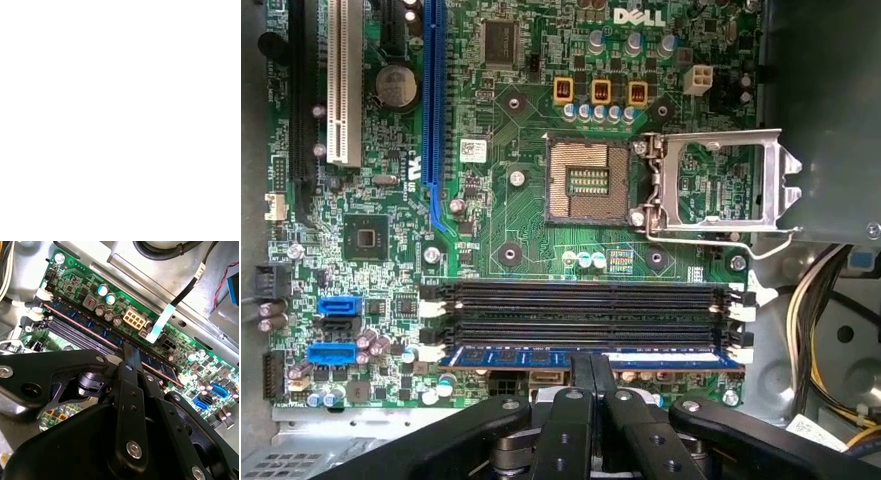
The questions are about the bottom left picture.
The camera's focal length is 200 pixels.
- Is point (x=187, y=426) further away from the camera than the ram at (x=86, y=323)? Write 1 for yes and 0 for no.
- 0
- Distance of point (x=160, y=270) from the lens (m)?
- 0.178 meters.
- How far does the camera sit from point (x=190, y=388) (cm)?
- 22.0 centimeters.
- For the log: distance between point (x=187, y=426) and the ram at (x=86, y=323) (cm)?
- 10.8 centimeters.
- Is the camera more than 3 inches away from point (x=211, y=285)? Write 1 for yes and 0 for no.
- 1
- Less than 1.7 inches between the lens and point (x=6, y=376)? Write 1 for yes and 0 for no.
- 0
